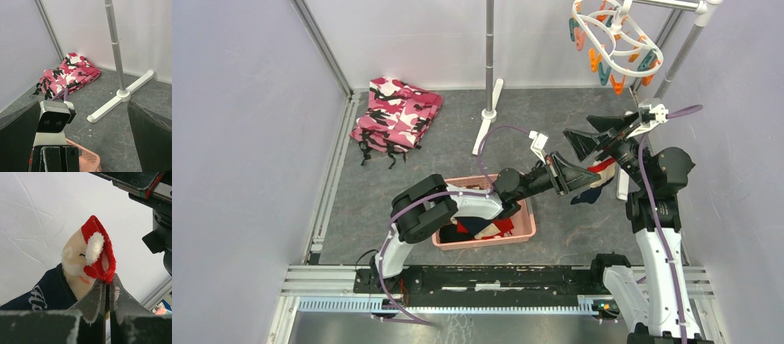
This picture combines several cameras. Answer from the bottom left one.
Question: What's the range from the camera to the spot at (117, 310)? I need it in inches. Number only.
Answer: 3.0

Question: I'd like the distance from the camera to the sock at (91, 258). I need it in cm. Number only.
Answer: 12.9

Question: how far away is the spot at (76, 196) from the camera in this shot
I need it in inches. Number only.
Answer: 18.4

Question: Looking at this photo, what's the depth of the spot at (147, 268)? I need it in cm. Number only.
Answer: 60.1

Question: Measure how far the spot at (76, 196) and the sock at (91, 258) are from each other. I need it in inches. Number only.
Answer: 14.7

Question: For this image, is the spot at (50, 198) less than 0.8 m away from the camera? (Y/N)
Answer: Y

